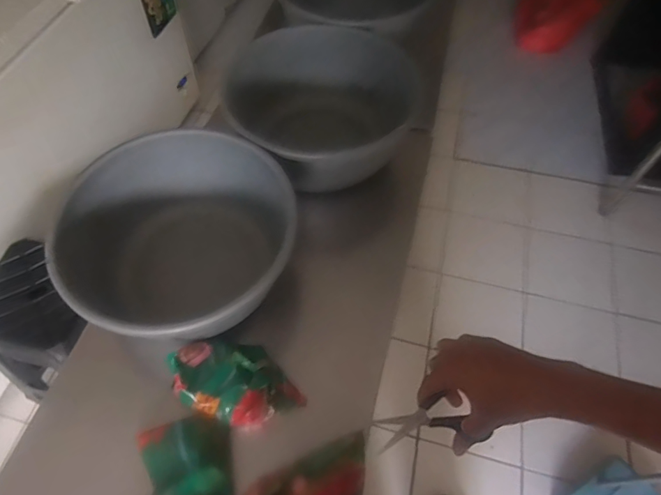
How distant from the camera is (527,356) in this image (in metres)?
0.50

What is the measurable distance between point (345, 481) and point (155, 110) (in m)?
1.62

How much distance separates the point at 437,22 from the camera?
1078mm

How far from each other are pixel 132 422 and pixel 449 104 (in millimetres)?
1842

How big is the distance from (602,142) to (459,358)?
6.596 feet

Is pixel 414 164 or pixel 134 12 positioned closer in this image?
pixel 414 164

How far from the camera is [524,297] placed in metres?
1.78

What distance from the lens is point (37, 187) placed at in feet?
4.25

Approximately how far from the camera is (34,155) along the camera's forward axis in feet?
4.18

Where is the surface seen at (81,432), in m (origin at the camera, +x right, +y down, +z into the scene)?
(-0.393, 0.292, 0.696)

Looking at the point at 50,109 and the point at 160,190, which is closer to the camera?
the point at 160,190

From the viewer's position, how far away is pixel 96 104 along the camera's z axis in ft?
4.84

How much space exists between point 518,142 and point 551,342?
2.902 ft

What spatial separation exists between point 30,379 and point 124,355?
0.73 metres

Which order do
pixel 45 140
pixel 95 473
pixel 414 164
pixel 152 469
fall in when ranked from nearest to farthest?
pixel 152 469, pixel 95 473, pixel 414 164, pixel 45 140

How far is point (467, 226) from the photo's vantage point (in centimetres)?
188.9

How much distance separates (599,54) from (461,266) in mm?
1220

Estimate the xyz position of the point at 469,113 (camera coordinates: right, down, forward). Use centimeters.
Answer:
(59.5, -58.1, 208.3)

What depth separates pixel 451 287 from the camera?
5.799ft

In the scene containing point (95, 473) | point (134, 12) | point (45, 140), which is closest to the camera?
point (95, 473)

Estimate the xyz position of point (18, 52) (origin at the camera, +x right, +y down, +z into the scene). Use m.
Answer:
(-0.855, -0.536, 1.183)

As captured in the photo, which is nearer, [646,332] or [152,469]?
[152,469]

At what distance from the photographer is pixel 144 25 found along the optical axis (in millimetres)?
1665
